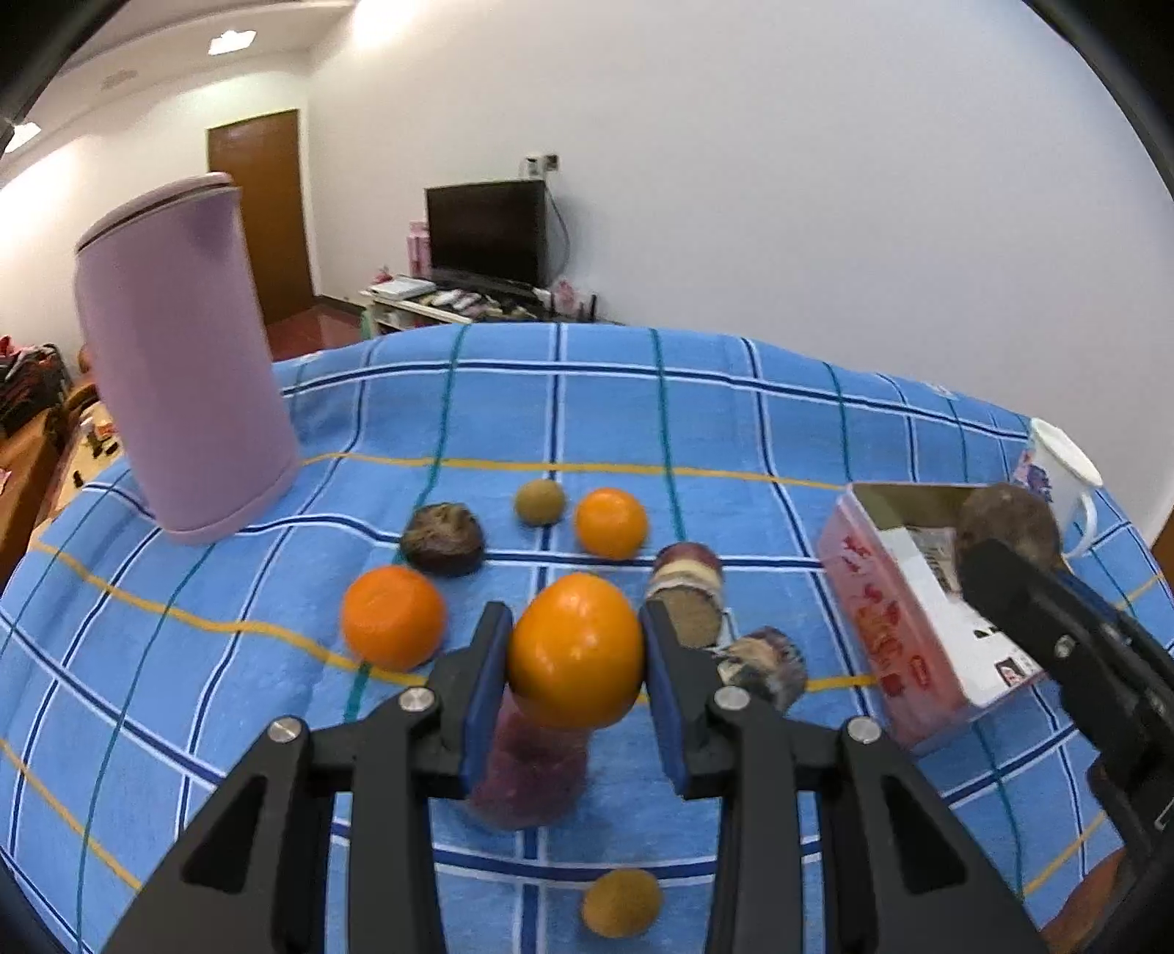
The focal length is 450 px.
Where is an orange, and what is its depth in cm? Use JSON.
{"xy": [577, 643], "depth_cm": 9.8}
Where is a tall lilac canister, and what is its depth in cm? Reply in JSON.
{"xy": [189, 468], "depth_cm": 20.6}
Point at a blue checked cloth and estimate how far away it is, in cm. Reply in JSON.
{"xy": [764, 432], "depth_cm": 31.8}
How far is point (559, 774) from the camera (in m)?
0.119
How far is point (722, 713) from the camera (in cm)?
7.3
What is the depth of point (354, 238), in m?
2.611
